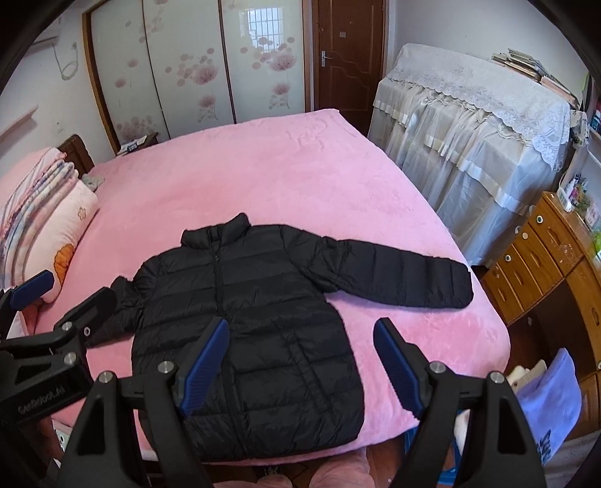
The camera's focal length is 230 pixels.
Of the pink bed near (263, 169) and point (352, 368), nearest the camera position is point (352, 368).
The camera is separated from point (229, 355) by 16 inches.
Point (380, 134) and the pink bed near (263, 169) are 52 inches apart.
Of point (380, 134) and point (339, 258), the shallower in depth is point (339, 258).
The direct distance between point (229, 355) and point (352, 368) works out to 9 inches.
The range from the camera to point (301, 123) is 47 inches.
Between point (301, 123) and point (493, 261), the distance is 56 inches.
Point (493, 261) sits 40 inches from the camera.
